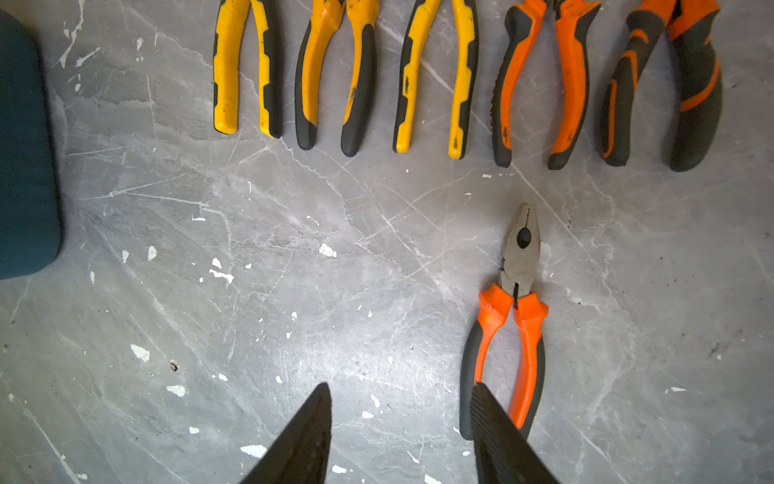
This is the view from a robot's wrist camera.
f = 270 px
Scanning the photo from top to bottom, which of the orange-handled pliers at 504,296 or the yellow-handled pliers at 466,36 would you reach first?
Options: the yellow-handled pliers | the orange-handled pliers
the yellow-handled pliers
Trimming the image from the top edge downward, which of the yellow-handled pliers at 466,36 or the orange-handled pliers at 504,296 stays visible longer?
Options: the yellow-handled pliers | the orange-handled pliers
the orange-handled pliers
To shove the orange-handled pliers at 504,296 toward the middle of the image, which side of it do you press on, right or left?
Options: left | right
right
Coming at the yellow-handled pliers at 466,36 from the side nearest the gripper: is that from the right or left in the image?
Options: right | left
left
